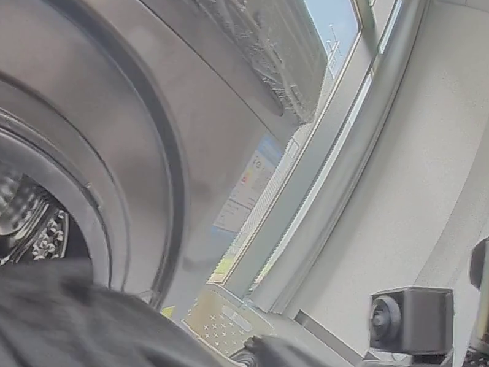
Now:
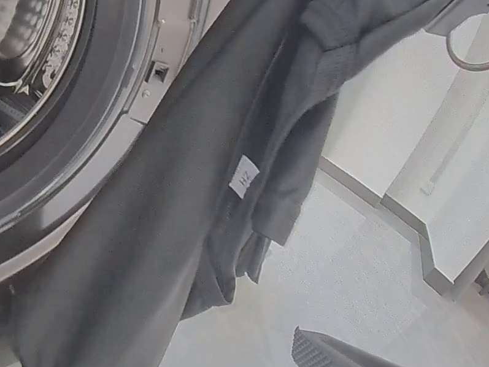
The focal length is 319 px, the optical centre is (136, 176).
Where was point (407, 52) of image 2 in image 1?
[392, 216]
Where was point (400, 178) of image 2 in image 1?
hidden
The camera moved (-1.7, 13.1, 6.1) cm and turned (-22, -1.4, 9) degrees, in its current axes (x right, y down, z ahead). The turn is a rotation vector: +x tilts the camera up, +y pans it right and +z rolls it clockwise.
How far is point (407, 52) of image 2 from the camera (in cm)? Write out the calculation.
In image 1: (392, 216)
Lens distortion: too large to triangulate
Depth ~ 157.0 cm
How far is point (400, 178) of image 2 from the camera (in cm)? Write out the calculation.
In image 1: hidden, so can't triangulate
Depth ~ 193.5 cm
